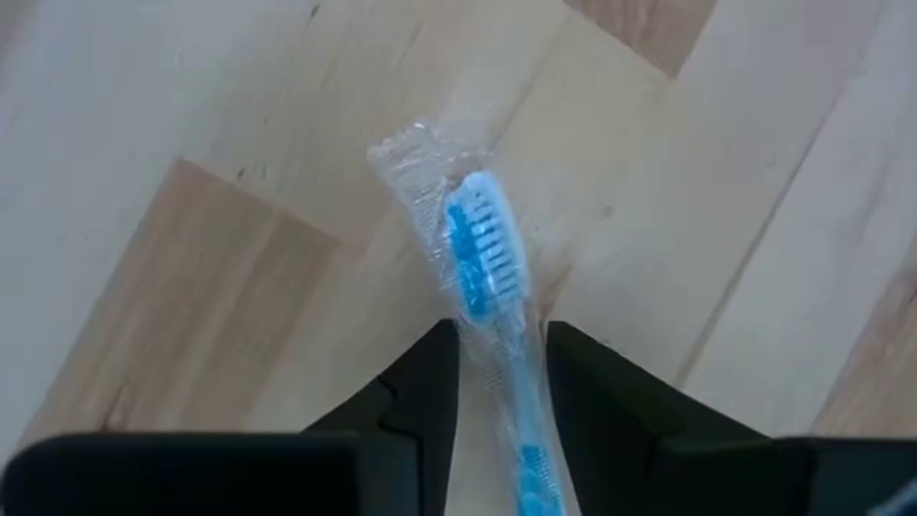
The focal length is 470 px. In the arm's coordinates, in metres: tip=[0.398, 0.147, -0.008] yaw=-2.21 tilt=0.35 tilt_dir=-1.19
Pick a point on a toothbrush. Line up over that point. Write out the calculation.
Toothbrush: pixel (482, 234)
Spot straight below the gripper: (503, 338)
Gap right in the picture ≈ -0.006 m
Gap up in the picture ≈ 0.024 m
Picture right, in the arm's axes = (cos(yaw), sin(yaw)) = (cos(-2.21), sin(-2.21)) = (-0.597, -0.803)
Picture up, in the arm's axes = (-sin(yaw), cos(yaw)) = (0.803, -0.597)
Move = gap right × picture right + gap up × picture up = -0.006 × (-0.597, -0.803) + 0.024 × (0.803, -0.597) = (0.023, -0.010) m
New position = tip + move = (0.398, 0.147) + (0.023, -0.010) = (0.421, 0.137) m
Distance to move = √(0.023² + (-0.010)²) = 0.025 m
Lined up before the move (within 0.02 m)? 0.025 ≥ 0.02, so no
